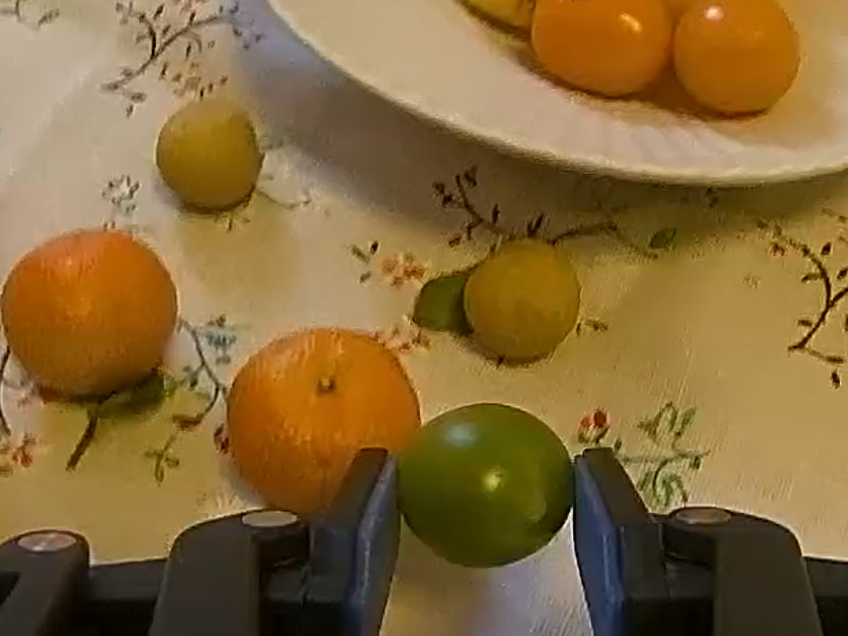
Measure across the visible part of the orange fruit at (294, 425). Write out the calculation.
Real size ≈ 3.8 cm
Endpoints: (238, 469), (391, 352)
Apparent size = sqrt((391 - 238)^2 + (469 - 352)^2) = 193 px
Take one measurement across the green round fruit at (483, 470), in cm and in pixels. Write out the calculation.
Real size ≈ 2.4 cm
Endpoints: (480, 403), (489, 566)
Apparent size = sqrt((489 - 480)^2 + (566 - 403)^2) = 163 px
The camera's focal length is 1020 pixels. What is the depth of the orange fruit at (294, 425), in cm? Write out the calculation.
Distance = focal length * real size / apparent size = 1020 * 3.8 / 193 = 20.1 cm
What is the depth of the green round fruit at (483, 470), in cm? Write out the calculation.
Distance = focal length * real size / apparent size = 1020 * 2.4 / 163 = 15.0 cm
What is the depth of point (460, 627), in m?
0.183
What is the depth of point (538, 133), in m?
0.223
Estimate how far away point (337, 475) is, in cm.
18.3
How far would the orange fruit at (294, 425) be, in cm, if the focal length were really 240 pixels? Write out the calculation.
Distance = focal length * real size / apparent size = 240 * 3.8 / 193 = 4.7 cm
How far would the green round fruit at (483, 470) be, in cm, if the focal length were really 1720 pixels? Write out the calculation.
Distance = focal length * real size / apparent size = 1720 * 2.4 / 163 = 25.3 cm
